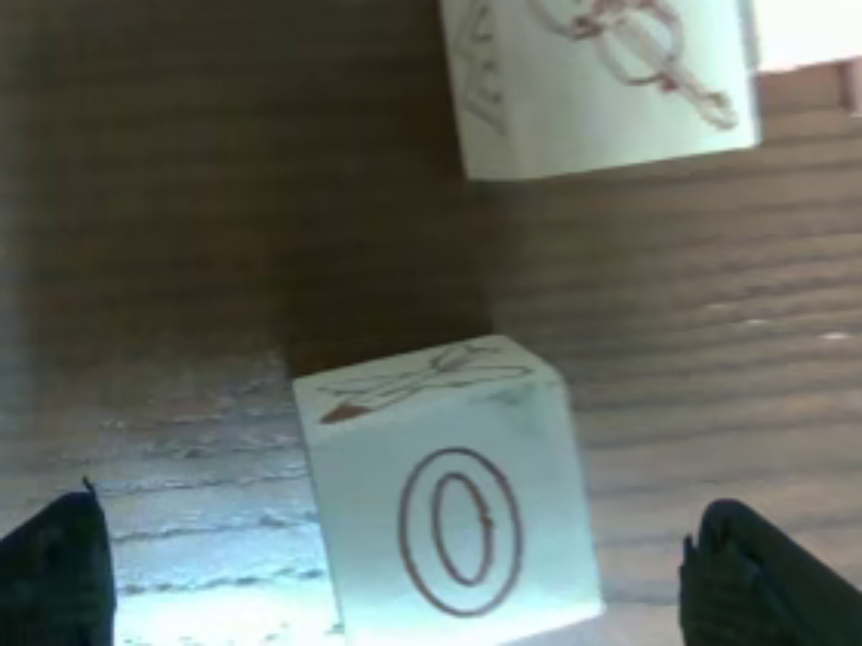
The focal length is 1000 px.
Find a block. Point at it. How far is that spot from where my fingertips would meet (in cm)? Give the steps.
Where the fingertips would meet: pixel (391, 552), depth ≈ 9.5 cm
Block: pixel (438, 426), depth ≈ 11.2 cm
Forward = object depth - fingertip depth = 11.2 - 9.5 = 1.7 cm
Right of the fingertips ≈ 0.5 cm
Down from the fingertips ≈ -0.8 cm
Total distance = sqrt(forward^2 + right^2 + down^2) = sqrt(1.7^2 + 0.5^2 + (-0.8)^2) = 1.9 cm
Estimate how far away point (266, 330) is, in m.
0.137
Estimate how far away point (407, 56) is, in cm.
14.0
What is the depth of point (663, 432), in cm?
14.7
